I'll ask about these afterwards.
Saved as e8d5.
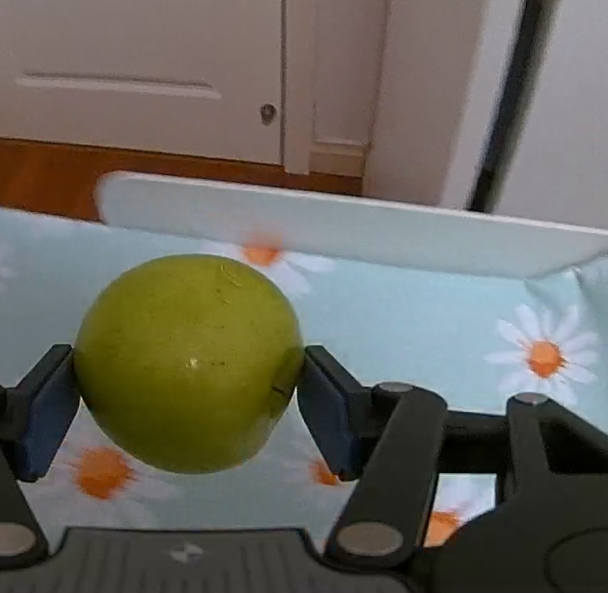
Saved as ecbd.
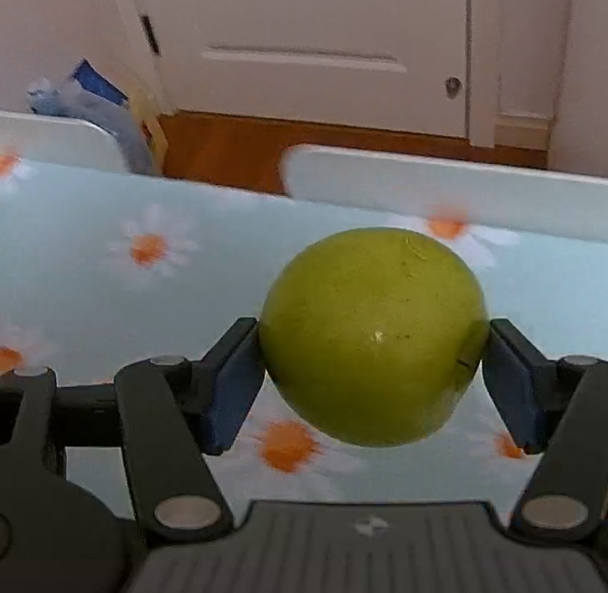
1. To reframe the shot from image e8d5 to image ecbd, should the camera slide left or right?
Left.
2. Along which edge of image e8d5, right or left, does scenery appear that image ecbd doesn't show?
Right.
